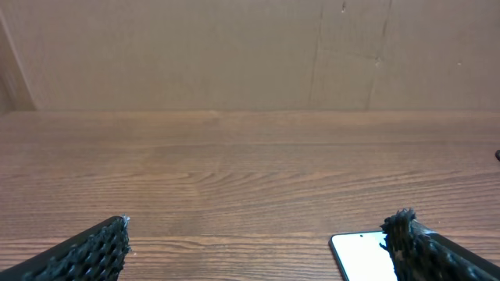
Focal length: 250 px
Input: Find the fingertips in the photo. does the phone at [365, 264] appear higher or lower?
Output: lower
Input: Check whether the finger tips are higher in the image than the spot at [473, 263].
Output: yes
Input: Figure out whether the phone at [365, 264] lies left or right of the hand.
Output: right
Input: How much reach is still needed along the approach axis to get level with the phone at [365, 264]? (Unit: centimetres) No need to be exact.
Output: ~11 centimetres
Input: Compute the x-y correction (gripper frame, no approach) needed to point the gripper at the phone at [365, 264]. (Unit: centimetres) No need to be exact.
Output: 12 centimetres to the right, 16 centimetres down
